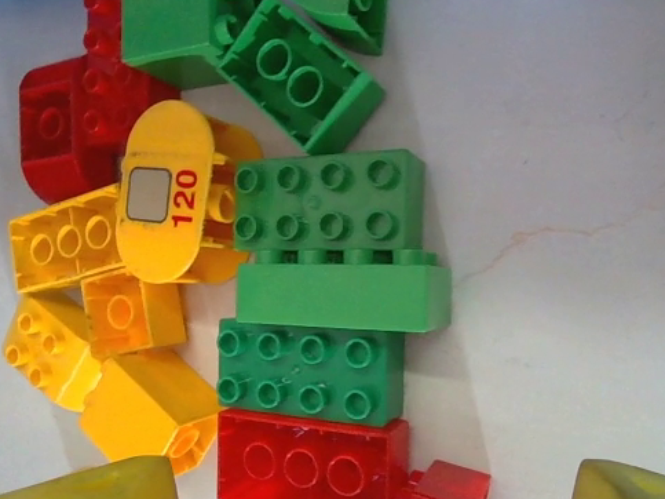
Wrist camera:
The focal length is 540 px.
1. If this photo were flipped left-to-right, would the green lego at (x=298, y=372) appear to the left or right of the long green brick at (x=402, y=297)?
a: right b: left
a
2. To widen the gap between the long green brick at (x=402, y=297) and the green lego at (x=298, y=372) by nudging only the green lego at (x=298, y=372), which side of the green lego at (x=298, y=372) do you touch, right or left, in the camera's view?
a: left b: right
b
